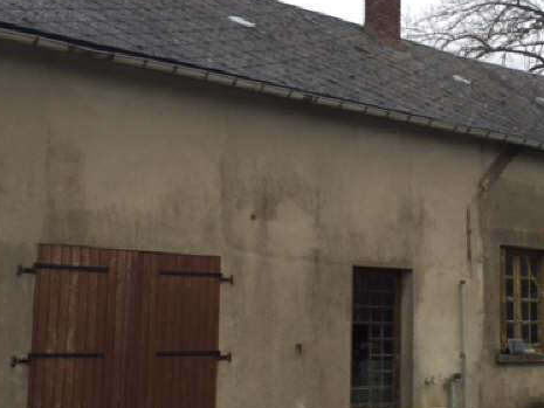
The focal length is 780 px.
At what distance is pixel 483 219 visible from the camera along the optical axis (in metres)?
9.90

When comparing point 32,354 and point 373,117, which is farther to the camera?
point 373,117

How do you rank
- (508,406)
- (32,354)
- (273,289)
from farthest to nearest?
(508,406)
(273,289)
(32,354)

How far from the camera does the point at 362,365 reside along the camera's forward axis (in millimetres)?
9108

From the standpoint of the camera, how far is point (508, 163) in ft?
33.4

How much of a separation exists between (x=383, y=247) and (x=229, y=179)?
212 cm

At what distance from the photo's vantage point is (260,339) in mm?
8061

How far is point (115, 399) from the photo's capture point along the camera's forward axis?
282 inches

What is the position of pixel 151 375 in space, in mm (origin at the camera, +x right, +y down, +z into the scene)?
(-1130, 1621, 7374)

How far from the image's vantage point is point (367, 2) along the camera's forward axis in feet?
42.9

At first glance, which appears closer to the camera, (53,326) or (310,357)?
(53,326)

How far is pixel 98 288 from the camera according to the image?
7239 millimetres

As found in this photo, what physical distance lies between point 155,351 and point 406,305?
3251 mm

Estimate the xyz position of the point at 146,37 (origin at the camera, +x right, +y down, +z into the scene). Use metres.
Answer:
(-1.27, -1.69, 8.19)

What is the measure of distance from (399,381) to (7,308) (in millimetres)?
4595

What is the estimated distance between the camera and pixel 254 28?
10173mm

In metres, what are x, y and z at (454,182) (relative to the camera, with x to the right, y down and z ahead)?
(2.31, -0.27, 9.70)

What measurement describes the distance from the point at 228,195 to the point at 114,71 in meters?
1.63

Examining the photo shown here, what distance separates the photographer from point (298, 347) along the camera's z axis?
8277 millimetres

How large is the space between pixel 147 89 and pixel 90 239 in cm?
157

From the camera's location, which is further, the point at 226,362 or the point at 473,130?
the point at 473,130

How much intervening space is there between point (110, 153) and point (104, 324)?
1.60 meters

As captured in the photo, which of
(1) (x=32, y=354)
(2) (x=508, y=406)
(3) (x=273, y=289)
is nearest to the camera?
(1) (x=32, y=354)
